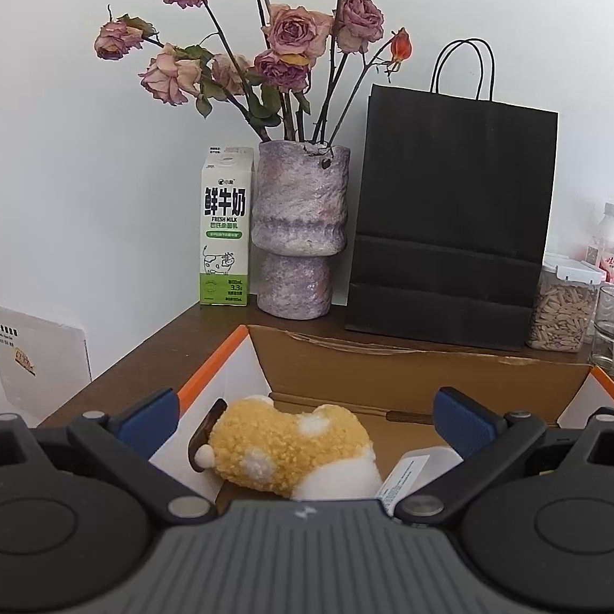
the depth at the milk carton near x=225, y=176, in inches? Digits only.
21.3

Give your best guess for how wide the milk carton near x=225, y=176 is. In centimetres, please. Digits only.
7.2

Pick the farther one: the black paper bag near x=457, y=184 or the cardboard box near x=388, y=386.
black paper bag

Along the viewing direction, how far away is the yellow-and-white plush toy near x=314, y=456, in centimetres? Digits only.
21.9

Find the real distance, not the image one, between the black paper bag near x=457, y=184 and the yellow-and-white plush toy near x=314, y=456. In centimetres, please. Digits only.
39.0

